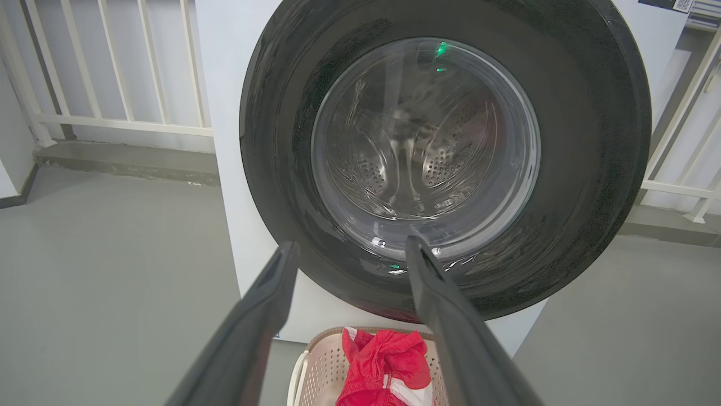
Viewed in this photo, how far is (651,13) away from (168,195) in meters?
1.404

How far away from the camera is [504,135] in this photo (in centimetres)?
35.1

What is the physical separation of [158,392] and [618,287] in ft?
4.096

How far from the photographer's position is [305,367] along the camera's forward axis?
0.421 meters

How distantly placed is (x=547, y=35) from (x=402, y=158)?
0.696ft

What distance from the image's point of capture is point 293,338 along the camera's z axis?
0.562 m

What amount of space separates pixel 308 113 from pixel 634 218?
1526 mm

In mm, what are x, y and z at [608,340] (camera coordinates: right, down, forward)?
(621, 358, 658)

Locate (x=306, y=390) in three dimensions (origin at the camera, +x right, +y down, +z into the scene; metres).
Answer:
(-0.083, 0.294, 0.412)

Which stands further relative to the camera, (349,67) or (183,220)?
(183,220)

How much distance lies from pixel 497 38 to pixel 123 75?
141.4cm

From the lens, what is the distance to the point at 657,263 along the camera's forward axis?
989 millimetres

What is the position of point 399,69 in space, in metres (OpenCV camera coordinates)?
(0.047, -0.156, 0.330)

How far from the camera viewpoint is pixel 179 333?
0.576m

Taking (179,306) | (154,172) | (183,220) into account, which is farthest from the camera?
(154,172)

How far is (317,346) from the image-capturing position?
45.7cm

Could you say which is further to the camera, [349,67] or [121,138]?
[121,138]

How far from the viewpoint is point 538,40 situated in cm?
27.1

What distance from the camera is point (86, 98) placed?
1097 mm

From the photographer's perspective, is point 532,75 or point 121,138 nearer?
point 532,75

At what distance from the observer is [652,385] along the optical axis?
0.550 meters

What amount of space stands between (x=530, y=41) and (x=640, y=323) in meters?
0.896

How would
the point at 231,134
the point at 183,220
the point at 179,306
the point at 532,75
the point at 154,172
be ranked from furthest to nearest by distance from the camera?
the point at 154,172 > the point at 183,220 > the point at 179,306 > the point at 231,134 > the point at 532,75
